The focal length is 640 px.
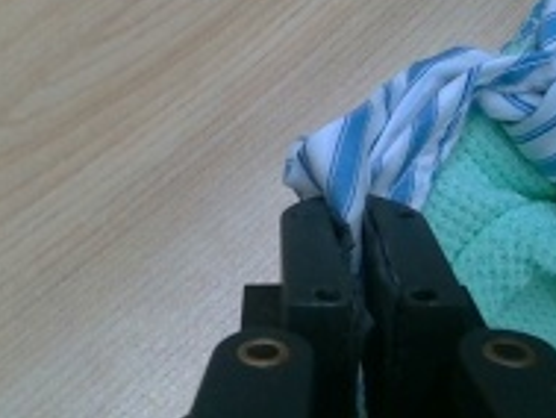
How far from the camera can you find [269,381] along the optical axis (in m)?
0.066

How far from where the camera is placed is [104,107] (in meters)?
0.177

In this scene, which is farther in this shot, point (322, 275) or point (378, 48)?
point (378, 48)

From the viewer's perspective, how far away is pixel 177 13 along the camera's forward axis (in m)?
0.186

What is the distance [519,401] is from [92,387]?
0.389ft

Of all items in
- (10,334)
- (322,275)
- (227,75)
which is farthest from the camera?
(227,75)

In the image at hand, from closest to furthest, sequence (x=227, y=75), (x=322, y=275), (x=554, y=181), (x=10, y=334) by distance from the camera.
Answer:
(x=322, y=275), (x=554, y=181), (x=10, y=334), (x=227, y=75)

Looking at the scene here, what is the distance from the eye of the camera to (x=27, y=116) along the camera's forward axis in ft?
0.579

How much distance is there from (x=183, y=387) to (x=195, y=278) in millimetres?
27

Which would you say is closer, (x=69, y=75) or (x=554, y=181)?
(x=554, y=181)

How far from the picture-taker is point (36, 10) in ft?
0.613

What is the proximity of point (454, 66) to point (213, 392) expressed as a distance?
61 millimetres

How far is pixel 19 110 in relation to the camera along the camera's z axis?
177mm

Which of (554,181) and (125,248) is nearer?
(554,181)

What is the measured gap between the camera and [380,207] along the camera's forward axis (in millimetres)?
88

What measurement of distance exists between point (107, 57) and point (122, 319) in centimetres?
7.5

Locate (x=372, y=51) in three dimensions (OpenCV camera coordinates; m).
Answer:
(0.027, -0.045, 0.182)

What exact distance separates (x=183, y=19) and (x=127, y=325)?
0.089 metres

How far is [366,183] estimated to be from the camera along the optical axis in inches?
3.54

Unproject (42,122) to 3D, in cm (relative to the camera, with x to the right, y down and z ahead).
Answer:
(-6.5, -2.4, 17.6)

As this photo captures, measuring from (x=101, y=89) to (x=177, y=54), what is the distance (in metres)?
0.024

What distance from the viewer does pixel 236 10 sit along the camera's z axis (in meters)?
0.186

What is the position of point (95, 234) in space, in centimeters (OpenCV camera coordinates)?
(-4.7, 0.7, 16.6)
